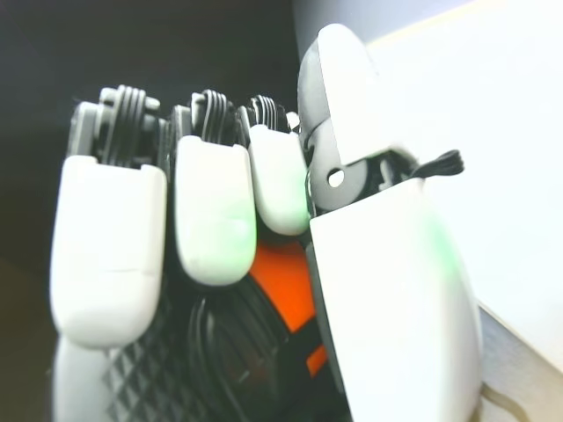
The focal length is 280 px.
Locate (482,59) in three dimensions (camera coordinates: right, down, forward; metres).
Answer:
(0.128, -0.108, 0.171)

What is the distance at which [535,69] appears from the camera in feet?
0.462

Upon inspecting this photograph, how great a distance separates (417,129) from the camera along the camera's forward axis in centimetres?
25.3

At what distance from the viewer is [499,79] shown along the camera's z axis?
16.2 centimetres

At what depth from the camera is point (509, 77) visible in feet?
0.512

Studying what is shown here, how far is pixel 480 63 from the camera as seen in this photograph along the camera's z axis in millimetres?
173

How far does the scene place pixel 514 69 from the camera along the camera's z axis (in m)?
0.153

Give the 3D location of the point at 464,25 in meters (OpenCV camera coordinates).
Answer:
(0.122, -0.136, 0.178)

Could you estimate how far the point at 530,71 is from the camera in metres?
0.144

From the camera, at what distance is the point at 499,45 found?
158 millimetres

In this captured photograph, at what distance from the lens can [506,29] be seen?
0.152 meters
